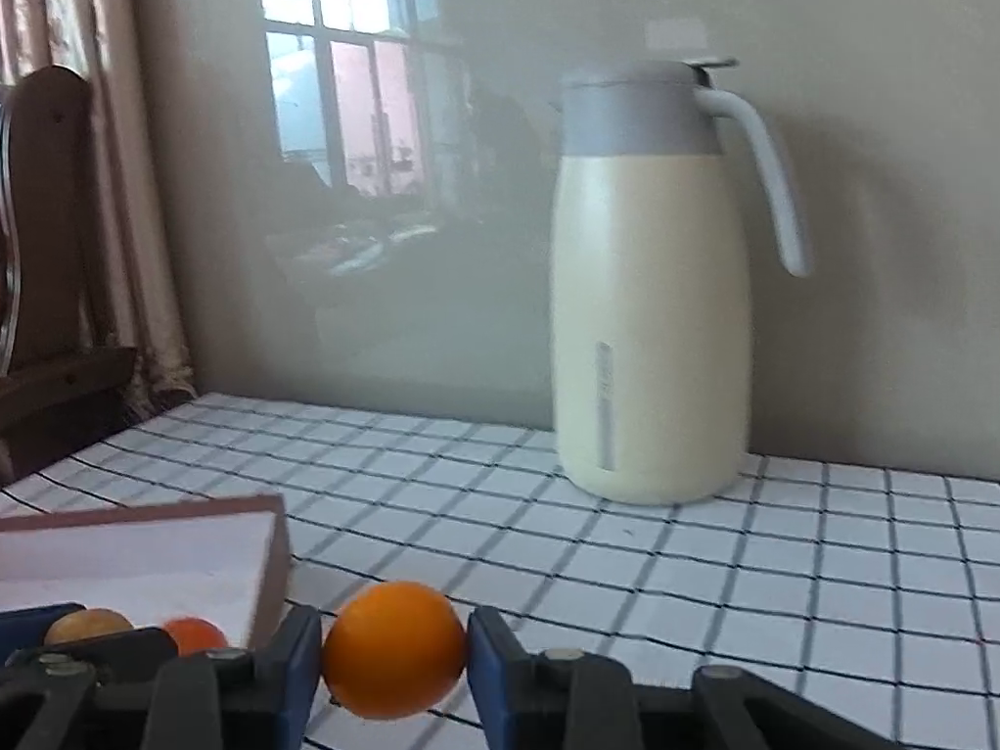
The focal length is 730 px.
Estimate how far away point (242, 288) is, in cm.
76.2
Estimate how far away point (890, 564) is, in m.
0.336
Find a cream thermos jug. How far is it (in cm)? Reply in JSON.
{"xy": [648, 234], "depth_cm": 38.7}
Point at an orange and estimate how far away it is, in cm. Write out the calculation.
Position in the image: (398, 644)
Edges: (363, 592), (422, 710)
Size in the image = sqrt((422 - 363)^2 + (710 - 592)^2) = 132 px
Actual size ≈ 2.5 cm
Distance = focal length * actual size / size in the image = 730 * 2.5 / 132 = 13.8 cm
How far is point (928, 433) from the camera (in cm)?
43.5
